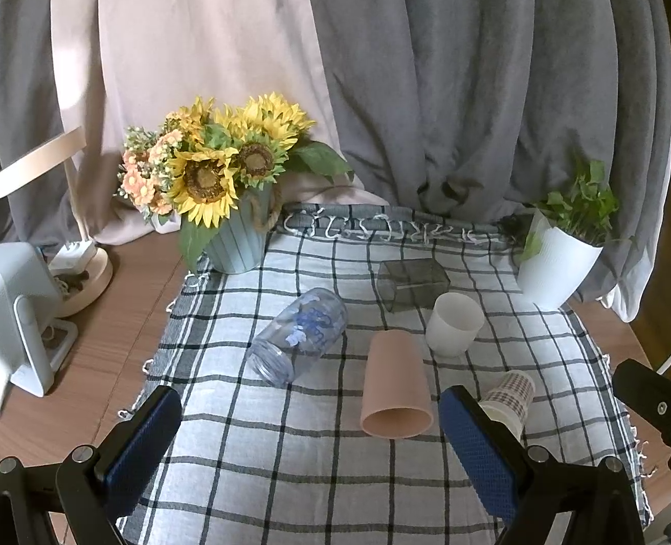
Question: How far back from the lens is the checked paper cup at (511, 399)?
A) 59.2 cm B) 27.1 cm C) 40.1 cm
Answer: B)

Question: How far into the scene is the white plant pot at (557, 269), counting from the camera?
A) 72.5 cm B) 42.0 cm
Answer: B)

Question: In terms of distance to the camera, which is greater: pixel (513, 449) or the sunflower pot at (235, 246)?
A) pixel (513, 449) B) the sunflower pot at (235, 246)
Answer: B)

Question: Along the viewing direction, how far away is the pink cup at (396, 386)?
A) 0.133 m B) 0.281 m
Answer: B)

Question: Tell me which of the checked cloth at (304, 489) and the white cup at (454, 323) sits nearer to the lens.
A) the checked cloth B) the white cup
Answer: A)

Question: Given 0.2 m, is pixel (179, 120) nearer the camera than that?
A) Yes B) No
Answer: B)

